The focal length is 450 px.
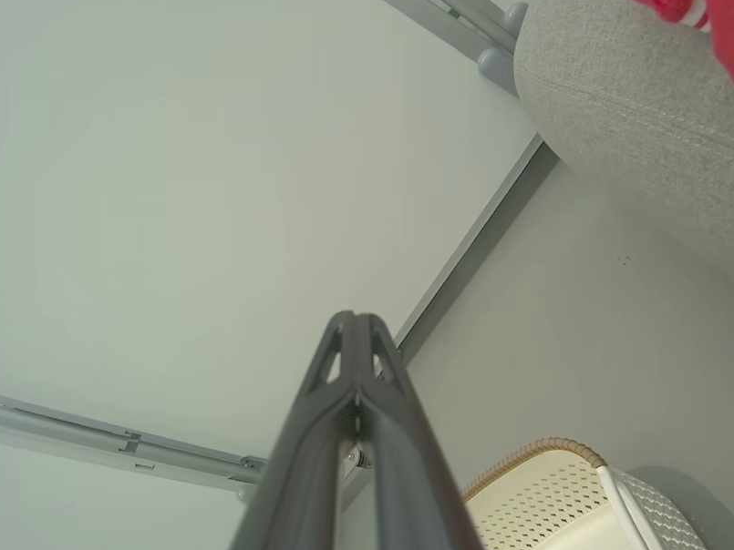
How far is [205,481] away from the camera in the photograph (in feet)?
2.903

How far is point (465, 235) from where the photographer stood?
83.3cm

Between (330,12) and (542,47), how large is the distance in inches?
15.01

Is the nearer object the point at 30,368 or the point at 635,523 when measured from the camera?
the point at 635,523

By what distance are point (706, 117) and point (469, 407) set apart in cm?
62.9

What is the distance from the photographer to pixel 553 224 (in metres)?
0.753

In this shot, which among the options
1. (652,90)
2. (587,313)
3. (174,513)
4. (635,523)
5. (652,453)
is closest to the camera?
(652,90)

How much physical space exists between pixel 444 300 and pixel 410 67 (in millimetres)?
465

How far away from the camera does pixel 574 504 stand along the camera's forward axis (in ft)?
1.599

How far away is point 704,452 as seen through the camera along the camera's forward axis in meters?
0.448

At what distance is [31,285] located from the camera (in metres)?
0.739

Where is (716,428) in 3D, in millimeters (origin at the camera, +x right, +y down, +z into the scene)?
(345, 152, 447)

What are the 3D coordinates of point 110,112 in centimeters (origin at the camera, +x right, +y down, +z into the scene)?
(-37.8, -24.1, 63.8)

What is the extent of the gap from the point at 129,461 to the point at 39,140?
1.976 feet

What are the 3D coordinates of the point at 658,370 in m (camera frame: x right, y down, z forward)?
(0.331, 0.109, 0.519)

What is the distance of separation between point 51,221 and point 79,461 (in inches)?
17.46

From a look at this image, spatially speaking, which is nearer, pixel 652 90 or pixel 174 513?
pixel 652 90

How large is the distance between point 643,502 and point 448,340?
21.19 inches

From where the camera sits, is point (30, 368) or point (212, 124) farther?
point (30, 368)

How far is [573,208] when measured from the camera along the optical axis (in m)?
0.731

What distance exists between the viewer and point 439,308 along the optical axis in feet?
3.150

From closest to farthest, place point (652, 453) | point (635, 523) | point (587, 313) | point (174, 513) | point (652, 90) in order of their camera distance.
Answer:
point (652, 90), point (635, 523), point (652, 453), point (587, 313), point (174, 513)

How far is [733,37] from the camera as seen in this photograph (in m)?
0.163
